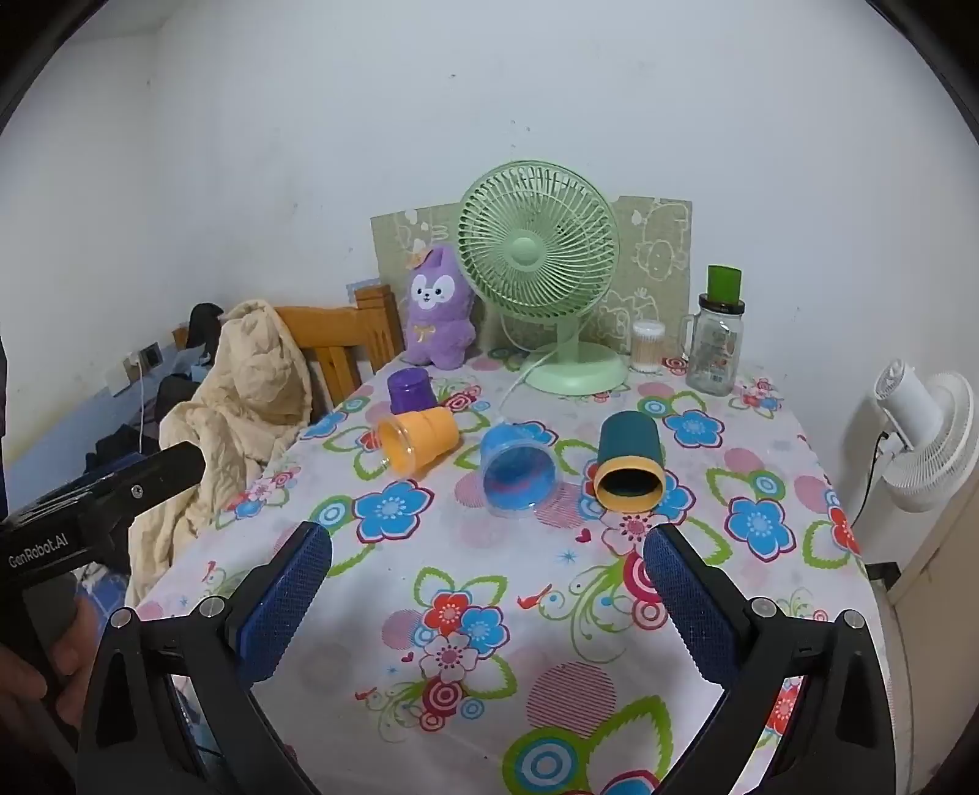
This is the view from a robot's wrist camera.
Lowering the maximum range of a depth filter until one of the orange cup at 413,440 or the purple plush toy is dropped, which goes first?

the purple plush toy

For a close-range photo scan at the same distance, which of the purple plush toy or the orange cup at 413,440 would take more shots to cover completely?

the purple plush toy

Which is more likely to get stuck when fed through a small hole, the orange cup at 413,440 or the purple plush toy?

the purple plush toy

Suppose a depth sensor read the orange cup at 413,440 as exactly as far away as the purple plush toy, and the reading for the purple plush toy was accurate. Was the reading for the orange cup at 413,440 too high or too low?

too high

